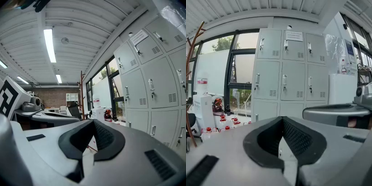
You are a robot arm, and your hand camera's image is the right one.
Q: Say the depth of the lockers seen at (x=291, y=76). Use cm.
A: 73.3 cm
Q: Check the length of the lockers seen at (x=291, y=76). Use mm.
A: 434 mm
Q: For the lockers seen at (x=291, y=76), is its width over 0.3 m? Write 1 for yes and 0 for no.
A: 0
